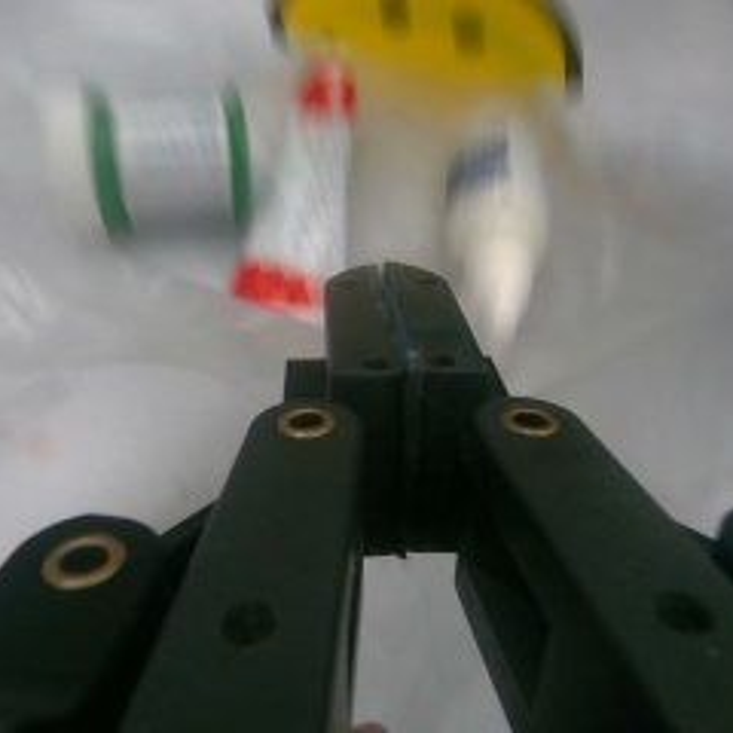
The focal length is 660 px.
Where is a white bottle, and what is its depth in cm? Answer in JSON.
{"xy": [496, 221], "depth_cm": 21.8}
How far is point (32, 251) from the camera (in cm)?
19.6
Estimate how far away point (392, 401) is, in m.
0.087
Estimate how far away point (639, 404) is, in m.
0.184
